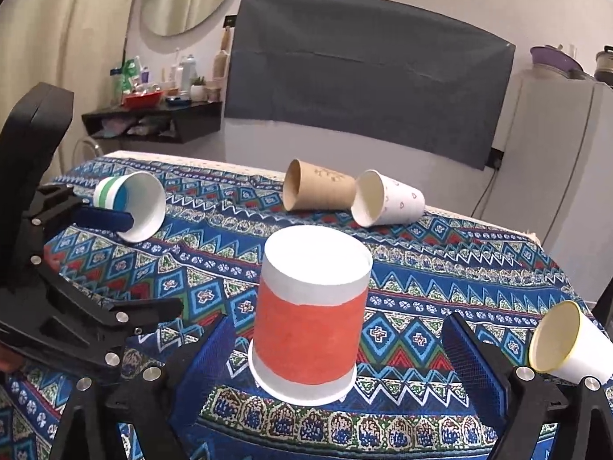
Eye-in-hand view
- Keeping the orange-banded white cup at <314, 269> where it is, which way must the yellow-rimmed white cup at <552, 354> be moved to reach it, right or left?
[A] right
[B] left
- B
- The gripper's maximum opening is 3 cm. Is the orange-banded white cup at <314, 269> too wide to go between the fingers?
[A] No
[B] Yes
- B
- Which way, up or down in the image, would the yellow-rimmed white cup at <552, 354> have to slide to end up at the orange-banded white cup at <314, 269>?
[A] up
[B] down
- A
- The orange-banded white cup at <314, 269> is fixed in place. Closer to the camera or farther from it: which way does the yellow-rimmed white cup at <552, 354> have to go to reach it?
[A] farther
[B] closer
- B
